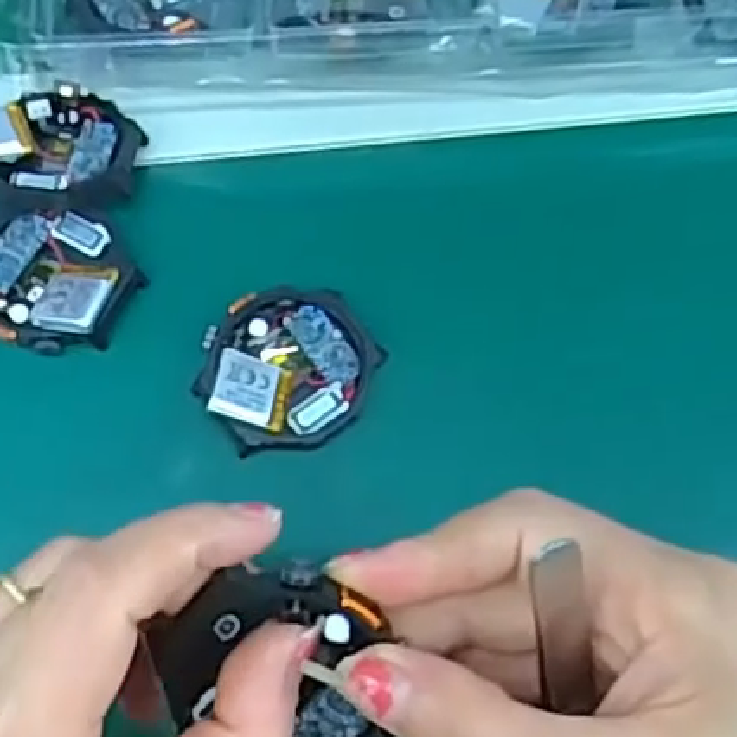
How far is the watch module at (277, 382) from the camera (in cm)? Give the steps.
Edges: (204, 357), (386, 356)
True span ≈ 5.5 cm
Apparent span = √((386 - 204)² + (357 - 356)²) = 182 px
Focal length ≈ 990 px
Depth = focal length × true span / apparent span = 990 × 5.5 / 182 = 29.9 cm
